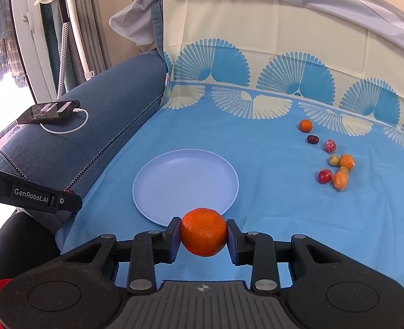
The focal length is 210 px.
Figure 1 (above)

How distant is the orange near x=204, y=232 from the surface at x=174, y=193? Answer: approximately 28.6cm
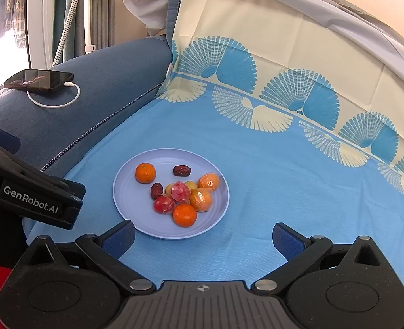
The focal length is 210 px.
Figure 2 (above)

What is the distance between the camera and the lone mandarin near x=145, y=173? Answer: approximately 37.3cm
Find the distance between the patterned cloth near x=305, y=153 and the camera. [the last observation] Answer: approximately 53.9cm
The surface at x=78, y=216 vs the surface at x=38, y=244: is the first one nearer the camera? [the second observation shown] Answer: no
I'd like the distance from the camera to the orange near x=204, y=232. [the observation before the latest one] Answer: approximately 12.6cm
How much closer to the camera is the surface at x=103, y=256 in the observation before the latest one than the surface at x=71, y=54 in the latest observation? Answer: 65.2cm
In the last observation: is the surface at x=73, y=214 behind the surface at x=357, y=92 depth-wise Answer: no
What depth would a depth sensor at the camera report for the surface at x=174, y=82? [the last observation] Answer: approximately 69.4cm
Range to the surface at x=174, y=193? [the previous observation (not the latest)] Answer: approximately 40.6cm
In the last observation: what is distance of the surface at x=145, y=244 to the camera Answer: approximately 29.8cm
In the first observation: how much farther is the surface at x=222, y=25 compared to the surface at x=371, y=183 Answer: approximately 22.7cm
